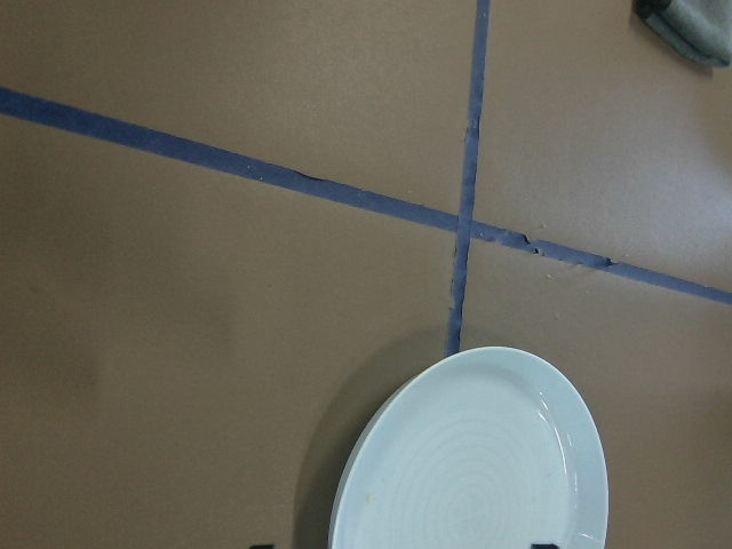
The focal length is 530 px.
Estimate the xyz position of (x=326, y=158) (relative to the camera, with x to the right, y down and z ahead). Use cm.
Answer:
(-2.0, -5.9, 26.3)

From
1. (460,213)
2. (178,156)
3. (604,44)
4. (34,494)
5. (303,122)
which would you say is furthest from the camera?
(604,44)

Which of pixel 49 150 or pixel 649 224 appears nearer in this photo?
pixel 49 150

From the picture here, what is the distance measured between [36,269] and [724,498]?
50.3 cm

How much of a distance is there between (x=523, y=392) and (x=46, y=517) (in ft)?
0.80

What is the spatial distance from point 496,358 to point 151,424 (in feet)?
0.58

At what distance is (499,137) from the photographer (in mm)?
321

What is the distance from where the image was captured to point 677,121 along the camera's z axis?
41.6cm

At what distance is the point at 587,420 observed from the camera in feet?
1.06

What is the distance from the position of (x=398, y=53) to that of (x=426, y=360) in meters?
0.17

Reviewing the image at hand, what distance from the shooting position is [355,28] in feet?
0.90

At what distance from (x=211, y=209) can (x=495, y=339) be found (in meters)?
0.18

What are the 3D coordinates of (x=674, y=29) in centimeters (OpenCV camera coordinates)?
(23.7, -19.1, 40.7)

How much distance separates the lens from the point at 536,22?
343 mm

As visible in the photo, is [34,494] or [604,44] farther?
[604,44]

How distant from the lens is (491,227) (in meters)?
0.31

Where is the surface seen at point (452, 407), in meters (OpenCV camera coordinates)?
(0.047, 0.071, 0.290)

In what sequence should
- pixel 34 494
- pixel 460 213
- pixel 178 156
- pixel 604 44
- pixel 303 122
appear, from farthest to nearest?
1. pixel 604 44
2. pixel 460 213
3. pixel 303 122
4. pixel 178 156
5. pixel 34 494

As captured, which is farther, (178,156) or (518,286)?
(518,286)

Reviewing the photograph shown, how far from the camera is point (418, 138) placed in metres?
0.29

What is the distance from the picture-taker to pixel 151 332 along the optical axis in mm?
219

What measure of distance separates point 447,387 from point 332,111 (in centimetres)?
15.6

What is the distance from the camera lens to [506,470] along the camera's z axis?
30.8cm
